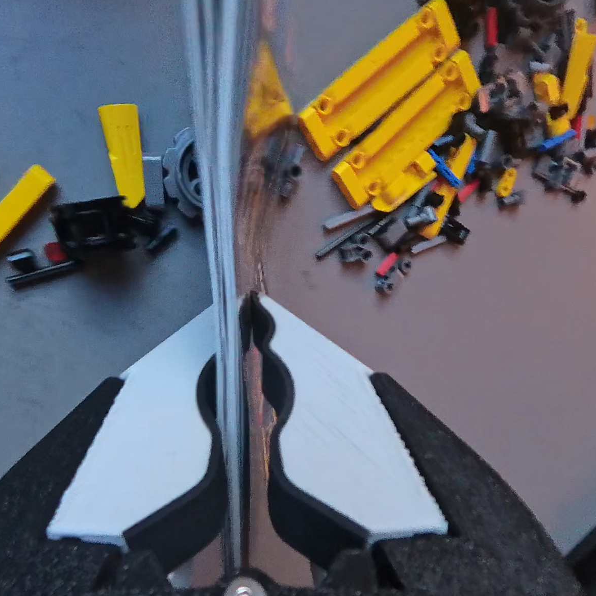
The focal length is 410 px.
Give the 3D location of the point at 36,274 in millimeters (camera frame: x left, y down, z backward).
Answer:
(110, -9, -161)

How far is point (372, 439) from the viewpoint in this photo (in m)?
0.080

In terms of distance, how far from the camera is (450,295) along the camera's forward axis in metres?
0.265

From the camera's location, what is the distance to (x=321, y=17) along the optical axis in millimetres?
200

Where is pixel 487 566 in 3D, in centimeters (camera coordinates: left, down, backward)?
(-2.7, 3.9, -5.9)

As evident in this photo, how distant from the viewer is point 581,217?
29.8 cm

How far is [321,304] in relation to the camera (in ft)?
0.746

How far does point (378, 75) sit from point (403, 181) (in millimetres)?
50

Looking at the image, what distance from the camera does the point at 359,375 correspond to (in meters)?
0.098

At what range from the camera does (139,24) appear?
16.8 cm

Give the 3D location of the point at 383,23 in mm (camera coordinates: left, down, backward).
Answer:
(-37, -126, -214)

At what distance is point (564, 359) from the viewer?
32.1cm

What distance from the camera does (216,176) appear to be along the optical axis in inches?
3.78

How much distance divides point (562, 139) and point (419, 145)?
0.096 m
